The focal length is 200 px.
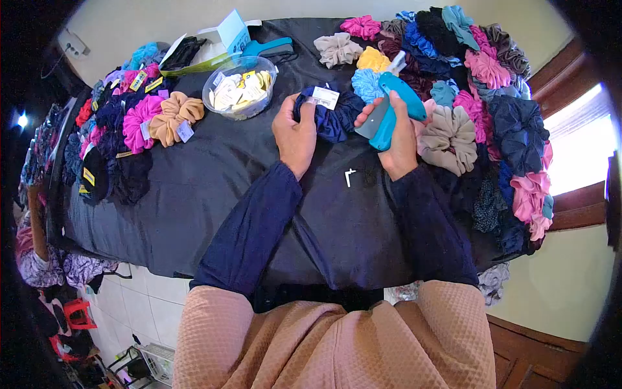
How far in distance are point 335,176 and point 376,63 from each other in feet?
0.896

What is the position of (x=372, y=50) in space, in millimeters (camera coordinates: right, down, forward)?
(124, -335, 340)

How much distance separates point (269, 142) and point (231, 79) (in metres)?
0.168

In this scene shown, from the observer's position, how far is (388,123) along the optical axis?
29.1 cm

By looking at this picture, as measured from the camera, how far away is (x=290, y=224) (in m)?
0.310

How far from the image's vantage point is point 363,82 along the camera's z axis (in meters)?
0.335

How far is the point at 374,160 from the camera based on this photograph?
0.342m

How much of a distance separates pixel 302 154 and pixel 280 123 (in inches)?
2.35

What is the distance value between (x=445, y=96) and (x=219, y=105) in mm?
446

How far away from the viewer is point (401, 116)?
26.2 cm

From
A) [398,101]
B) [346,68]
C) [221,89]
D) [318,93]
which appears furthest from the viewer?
[346,68]

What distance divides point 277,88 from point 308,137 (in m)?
0.178

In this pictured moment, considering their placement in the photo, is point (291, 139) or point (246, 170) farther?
point (246, 170)

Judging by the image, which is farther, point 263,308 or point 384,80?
point 263,308

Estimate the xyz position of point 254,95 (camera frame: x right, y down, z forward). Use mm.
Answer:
(-112, -191, 315)

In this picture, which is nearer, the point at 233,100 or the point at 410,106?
the point at 410,106

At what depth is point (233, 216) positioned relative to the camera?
0.287m

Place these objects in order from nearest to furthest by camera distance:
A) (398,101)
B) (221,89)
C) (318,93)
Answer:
(398,101) < (318,93) < (221,89)

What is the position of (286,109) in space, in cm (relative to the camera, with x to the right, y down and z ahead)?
(-4.5, -13.8, 27.7)

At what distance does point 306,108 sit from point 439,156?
9.10 inches

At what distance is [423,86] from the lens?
1.148 feet

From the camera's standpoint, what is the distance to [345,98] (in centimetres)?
32.6

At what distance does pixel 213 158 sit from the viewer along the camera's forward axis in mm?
330
